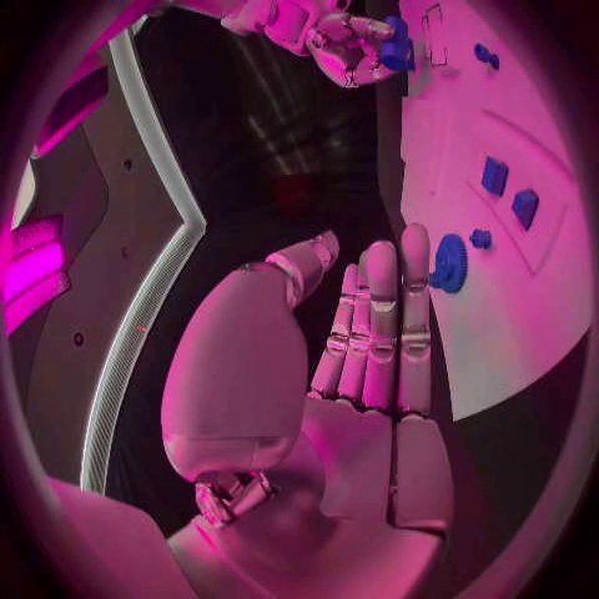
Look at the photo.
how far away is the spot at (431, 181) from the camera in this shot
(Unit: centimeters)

19.0

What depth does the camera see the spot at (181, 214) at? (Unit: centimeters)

154.1

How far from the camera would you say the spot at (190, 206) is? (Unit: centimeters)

161.0

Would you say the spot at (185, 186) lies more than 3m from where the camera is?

nope

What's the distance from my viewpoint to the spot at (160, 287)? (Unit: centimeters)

141.8

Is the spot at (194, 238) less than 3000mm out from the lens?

yep

